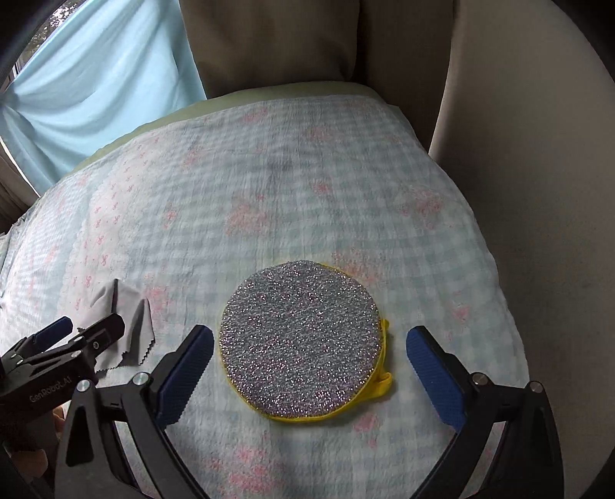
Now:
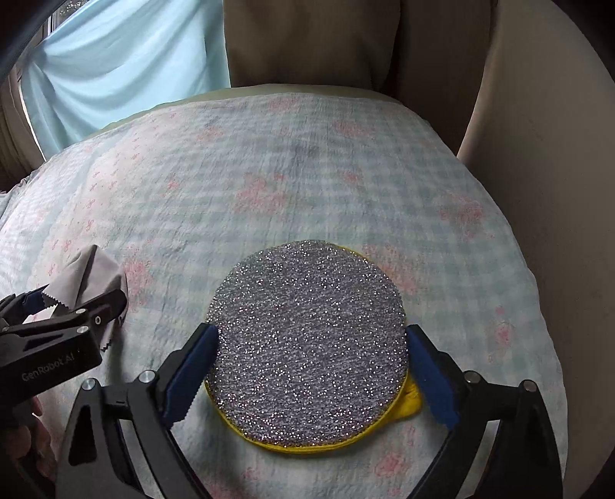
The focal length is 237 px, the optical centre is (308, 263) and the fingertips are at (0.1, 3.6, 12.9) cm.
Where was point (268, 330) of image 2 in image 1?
[272, 335]
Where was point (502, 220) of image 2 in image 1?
[463, 208]
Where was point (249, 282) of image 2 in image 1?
[255, 296]
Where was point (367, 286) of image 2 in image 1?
[344, 297]
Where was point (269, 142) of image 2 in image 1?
[248, 163]
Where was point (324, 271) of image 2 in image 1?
[311, 288]
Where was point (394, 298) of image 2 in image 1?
[365, 304]
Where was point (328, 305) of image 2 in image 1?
[314, 315]
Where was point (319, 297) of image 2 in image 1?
[308, 309]
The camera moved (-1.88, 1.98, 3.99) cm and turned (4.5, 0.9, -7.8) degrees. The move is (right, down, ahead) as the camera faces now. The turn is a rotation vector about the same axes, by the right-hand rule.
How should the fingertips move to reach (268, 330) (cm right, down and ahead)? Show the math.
In image 1: (272, 335)
Lens distortion: too large to triangulate
Depth ≈ 10.3 cm
Right of the camera ≈ -1.8 cm
Down from the camera ≈ 3.1 cm
From the fingertips = (right, down, depth) - fingertips = (-1.8, 3.1, 10.3) - (0.1, 3.6, 12.9) = (-1.9, -0.5, -2.6) cm
Between the fingers? maybe
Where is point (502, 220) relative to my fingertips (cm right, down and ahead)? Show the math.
In image 1: (463, 208)
Lens distortion: too large to triangulate
Depth ≈ 15.8 cm
Right of the camera ≈ 17.7 cm
Down from the camera ≈ -3.9 cm
From the fingertips = (right, down, depth) - fingertips = (17.7, -3.9, 15.8) - (0.1, 3.6, 12.9) = (17.6, -7.5, 2.9) cm
Between the fingers? no
